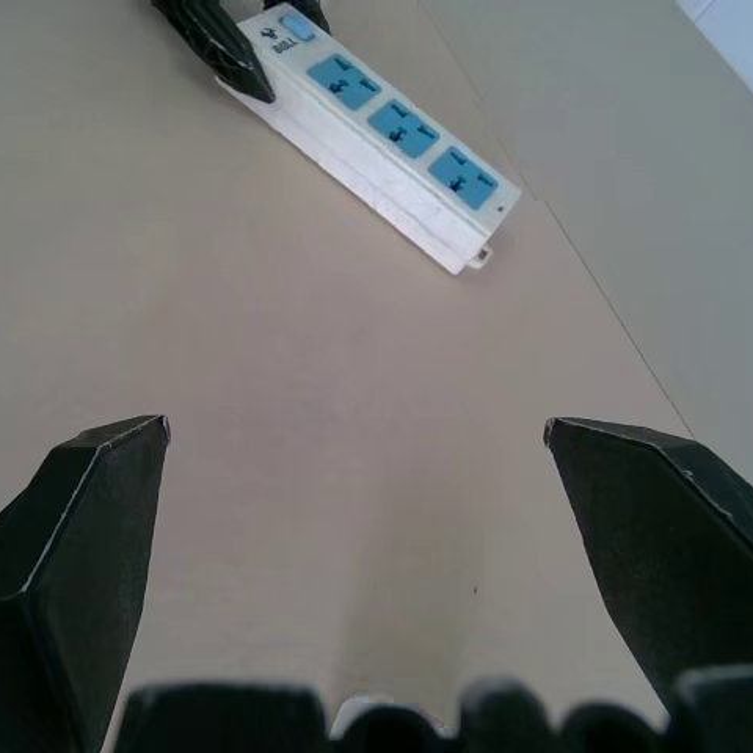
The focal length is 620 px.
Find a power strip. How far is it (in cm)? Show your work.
Pixel: (338, 110)
Endpoints: (246, 36), (490, 235)
Span in pixels = √((490 − 246)² + (235 − 36)²) = 315 px
True span ≈ 16.4 cm
Depth = focal length × true span ÷ span in pixels = 620 × 16.4 ÷ 315 = 32.3 cm
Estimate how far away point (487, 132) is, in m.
0.429
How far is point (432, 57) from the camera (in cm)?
44.7
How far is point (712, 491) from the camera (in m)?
0.067
